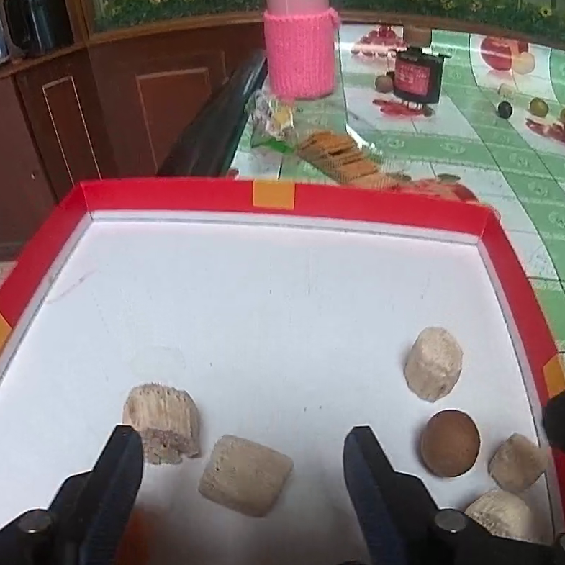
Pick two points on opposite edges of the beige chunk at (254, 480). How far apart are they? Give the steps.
Real size ~ 2.6 cm
Opposite edges: (207, 461), (282, 491)
Size in pixels = sqrt((282 - 207)**2 + (491 - 461)**2) = 81 px
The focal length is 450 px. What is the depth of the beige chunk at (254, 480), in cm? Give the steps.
Distance = focal length * real size / size in pixels = 450 * 2.6 / 81 = 14.4 cm
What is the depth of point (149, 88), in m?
1.22
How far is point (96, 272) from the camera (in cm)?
24.1
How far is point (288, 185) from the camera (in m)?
0.25
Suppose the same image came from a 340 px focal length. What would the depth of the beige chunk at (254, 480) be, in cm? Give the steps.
Distance = focal length * real size / size in pixels = 340 * 2.6 / 81 = 10.9 cm
